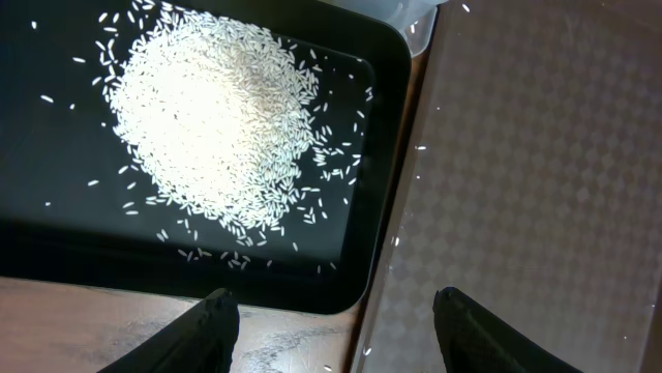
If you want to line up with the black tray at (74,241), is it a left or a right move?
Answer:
Left.
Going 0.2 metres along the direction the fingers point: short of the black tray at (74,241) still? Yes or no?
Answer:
No.
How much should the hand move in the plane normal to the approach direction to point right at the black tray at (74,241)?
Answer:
Left 0.167 metres, down 0.054 metres.
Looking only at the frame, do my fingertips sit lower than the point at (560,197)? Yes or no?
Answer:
Yes.
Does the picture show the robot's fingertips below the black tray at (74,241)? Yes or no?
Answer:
Yes.
